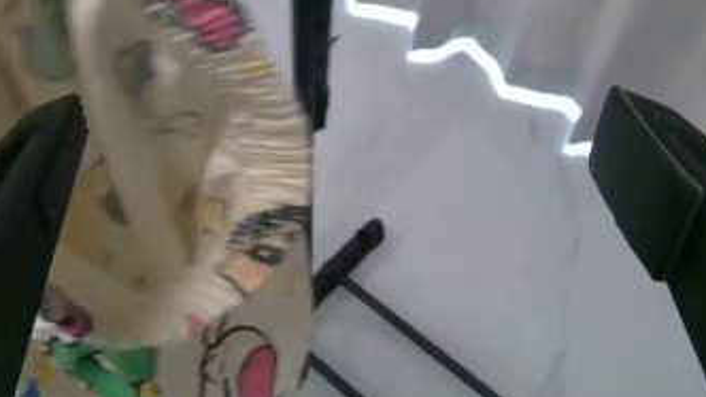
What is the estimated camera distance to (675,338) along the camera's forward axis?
47.57 inches

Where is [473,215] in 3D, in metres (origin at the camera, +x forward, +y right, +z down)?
(1.319, 0.221, 0.027)

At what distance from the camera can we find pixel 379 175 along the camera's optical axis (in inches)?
53.48

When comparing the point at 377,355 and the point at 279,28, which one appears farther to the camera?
the point at 279,28

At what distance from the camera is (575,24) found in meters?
1.283

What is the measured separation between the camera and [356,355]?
1.166m

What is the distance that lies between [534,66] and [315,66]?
0.784 meters

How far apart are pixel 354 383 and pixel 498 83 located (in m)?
0.704

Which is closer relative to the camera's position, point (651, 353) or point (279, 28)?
point (651, 353)

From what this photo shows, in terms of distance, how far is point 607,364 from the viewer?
118.5 cm

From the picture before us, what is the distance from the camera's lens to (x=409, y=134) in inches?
55.54

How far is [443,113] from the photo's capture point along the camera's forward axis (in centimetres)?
143.9

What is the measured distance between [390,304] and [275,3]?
785 millimetres

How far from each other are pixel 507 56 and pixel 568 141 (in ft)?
0.694

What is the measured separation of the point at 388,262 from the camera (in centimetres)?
126.2

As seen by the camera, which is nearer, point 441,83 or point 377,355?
point 377,355

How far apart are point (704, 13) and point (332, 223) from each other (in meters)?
0.701

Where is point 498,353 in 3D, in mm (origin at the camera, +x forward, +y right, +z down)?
(1182, 234, 248)

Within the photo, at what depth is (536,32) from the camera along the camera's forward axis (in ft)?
4.431

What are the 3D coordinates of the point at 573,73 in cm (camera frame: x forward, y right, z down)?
(136.9, 42.7, -24.8)

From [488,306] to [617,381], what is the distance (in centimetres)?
22.5
